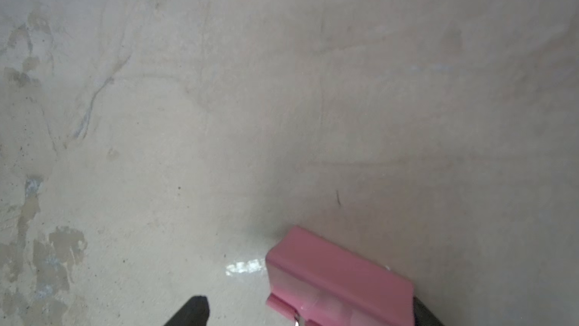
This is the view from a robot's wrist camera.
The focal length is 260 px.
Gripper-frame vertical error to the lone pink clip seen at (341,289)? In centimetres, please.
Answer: Up 1.2 cm.
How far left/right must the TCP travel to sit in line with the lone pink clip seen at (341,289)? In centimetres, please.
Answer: Right 1.3 cm.
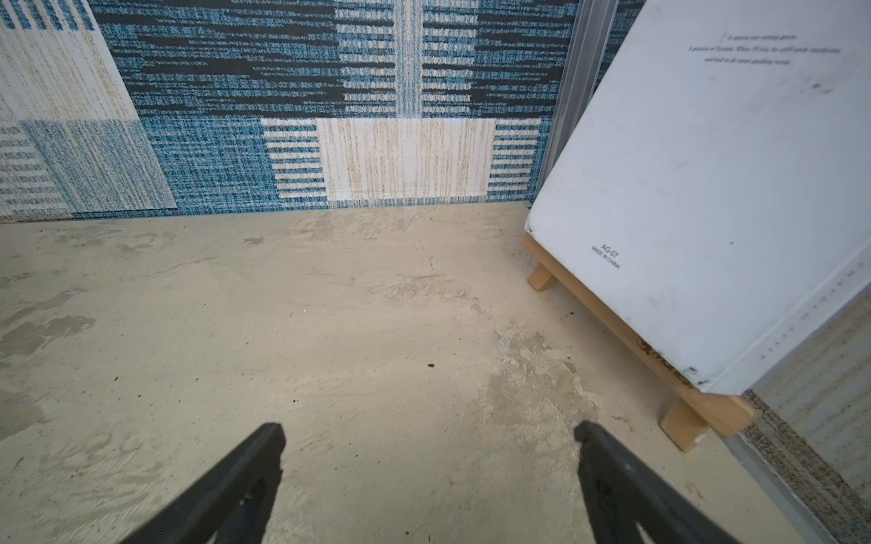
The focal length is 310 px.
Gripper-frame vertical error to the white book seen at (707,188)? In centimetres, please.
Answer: Up 4.8 cm.
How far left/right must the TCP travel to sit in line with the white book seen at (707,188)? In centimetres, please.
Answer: Right 15.9 cm.
